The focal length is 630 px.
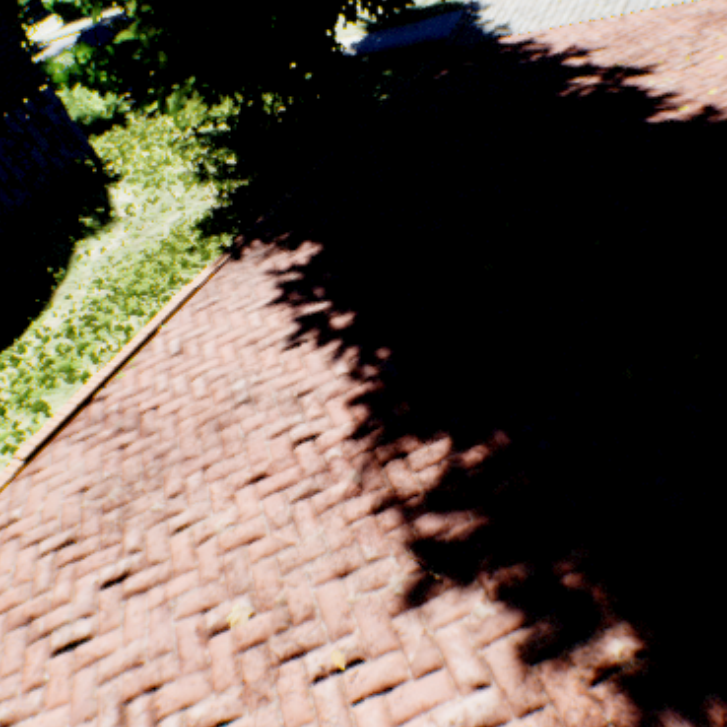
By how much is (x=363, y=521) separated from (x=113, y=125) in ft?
38.6

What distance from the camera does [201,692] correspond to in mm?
3544

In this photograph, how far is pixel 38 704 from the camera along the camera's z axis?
3859 millimetres

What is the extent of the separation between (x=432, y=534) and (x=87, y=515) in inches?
108

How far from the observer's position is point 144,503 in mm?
4767

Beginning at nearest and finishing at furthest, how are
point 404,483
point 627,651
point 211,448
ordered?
point 627,651 → point 404,483 → point 211,448

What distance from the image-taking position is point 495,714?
299 cm

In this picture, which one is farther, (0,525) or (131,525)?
(0,525)

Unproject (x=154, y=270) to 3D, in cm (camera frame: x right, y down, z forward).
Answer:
(-267, -121, 791)

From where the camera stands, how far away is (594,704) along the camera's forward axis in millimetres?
2887

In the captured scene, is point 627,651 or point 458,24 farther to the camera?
point 458,24

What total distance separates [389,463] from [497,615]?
4.01 feet

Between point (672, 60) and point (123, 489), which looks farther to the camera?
point (672, 60)

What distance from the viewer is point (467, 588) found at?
345 cm

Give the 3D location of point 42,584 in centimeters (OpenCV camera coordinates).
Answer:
(-223, 149, 453)

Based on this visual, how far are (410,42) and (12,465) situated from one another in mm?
10615

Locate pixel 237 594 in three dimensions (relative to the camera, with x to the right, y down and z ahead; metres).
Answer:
(-0.76, 1.34, 3.92)

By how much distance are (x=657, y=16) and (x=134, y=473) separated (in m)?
9.56

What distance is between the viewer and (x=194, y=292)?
6.97m

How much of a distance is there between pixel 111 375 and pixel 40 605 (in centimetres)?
239

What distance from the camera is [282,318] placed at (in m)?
6.00

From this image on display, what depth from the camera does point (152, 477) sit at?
495cm

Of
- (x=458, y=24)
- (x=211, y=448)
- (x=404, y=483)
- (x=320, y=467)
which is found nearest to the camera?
(x=404, y=483)
